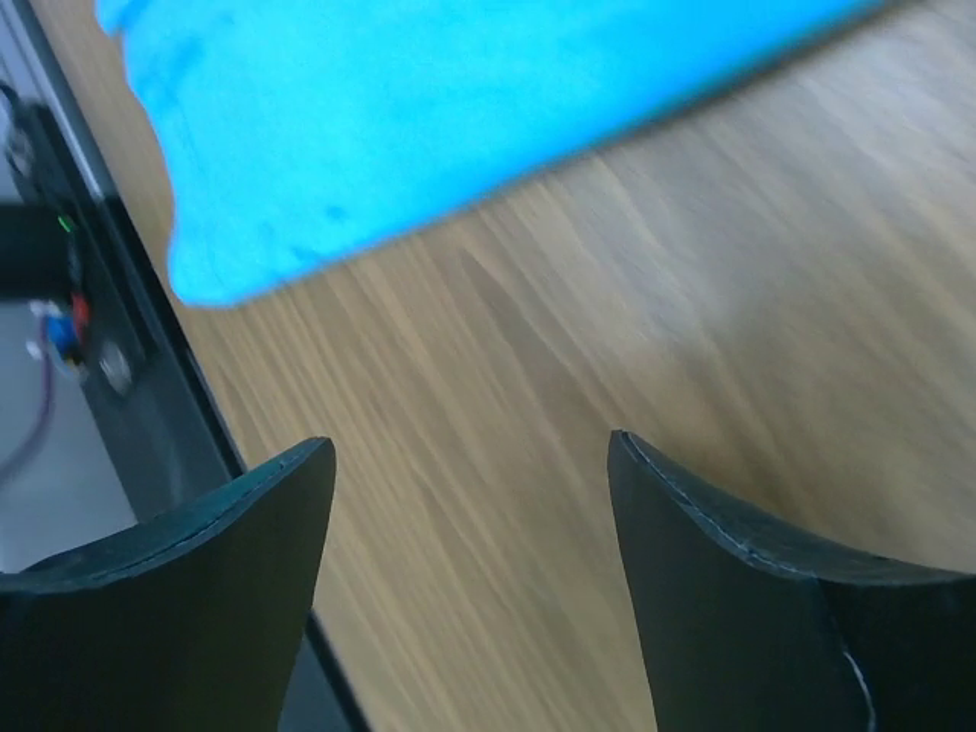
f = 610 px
1. How much approach distance remains between the fingertips and the cloth at <324, 125>? Reply in plain English.
Still 13.3 cm.
2. How far to the side of the end effector does the cloth at <324, 125> lie? Reply in plain English.
Roughly 5.7 cm to the left.
